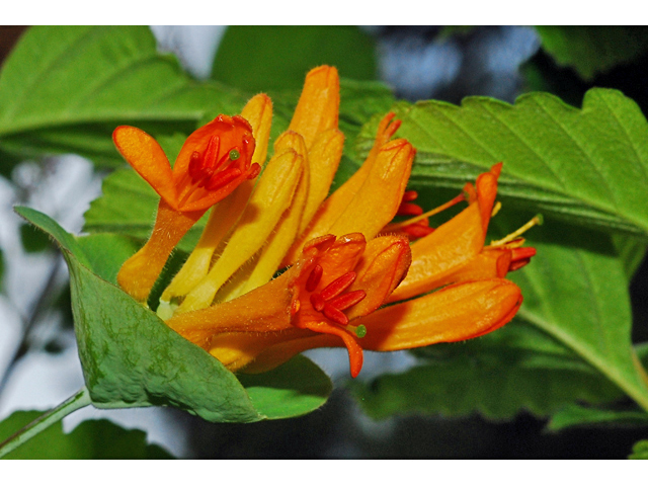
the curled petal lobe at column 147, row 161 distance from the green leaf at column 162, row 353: 1 inch
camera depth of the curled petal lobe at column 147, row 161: 5 inches
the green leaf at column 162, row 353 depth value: 5 inches
